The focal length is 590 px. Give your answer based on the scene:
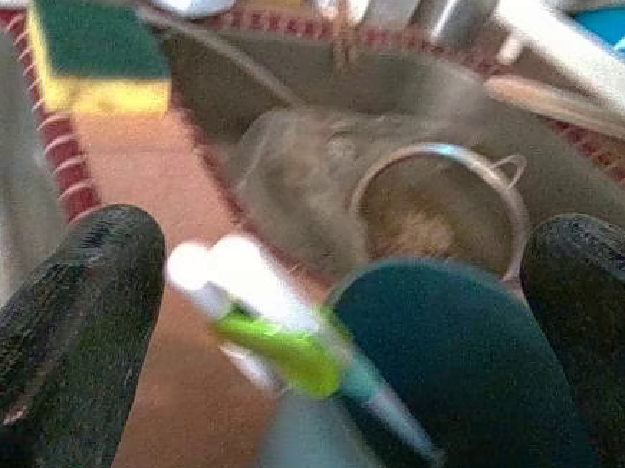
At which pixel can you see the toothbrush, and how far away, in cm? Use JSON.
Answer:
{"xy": [278, 342], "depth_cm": 10.6}

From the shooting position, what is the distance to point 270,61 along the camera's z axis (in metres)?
0.542

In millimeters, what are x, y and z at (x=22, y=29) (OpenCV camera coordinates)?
(-194, -137, 373)

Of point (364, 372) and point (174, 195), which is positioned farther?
point (174, 195)

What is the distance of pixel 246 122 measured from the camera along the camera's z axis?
1.815ft

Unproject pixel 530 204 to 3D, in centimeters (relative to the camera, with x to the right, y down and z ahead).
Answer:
(22.8, -3.2, 60.6)

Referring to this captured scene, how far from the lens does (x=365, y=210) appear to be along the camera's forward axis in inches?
22.46

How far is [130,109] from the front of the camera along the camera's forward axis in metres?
0.336

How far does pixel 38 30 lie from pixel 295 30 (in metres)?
0.270

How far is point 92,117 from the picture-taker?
323mm

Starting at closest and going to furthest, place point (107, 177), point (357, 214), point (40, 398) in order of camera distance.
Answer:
point (40, 398), point (107, 177), point (357, 214)

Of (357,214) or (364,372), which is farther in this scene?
(357,214)

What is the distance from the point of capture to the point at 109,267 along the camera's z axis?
0.258ft

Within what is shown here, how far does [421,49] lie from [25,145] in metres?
0.446

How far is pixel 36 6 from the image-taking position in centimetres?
34.0

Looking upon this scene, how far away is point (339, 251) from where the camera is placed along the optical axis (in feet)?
1.725

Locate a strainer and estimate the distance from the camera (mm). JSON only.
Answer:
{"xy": [437, 210], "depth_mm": 611}

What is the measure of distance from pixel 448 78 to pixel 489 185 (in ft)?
0.499

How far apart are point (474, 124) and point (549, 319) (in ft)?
1.957
